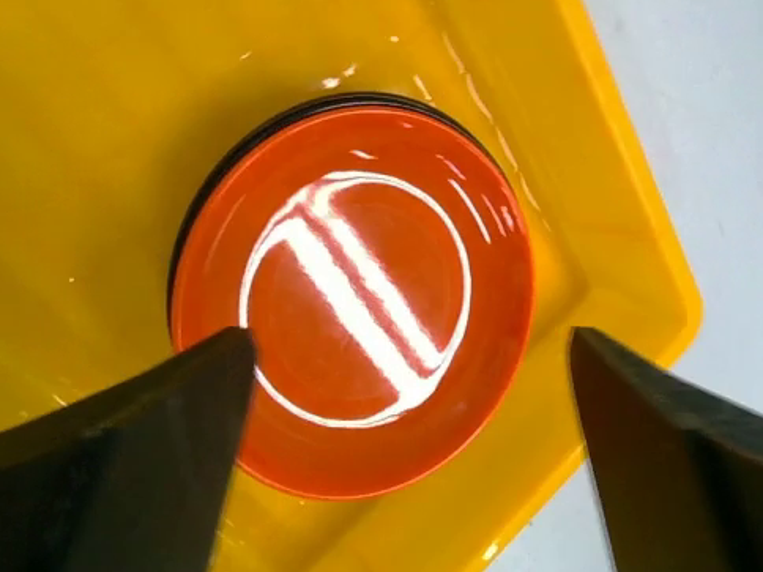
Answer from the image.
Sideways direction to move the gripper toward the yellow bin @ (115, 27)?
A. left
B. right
A
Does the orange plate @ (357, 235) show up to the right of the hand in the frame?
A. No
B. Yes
A
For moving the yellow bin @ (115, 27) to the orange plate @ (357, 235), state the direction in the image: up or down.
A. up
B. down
B
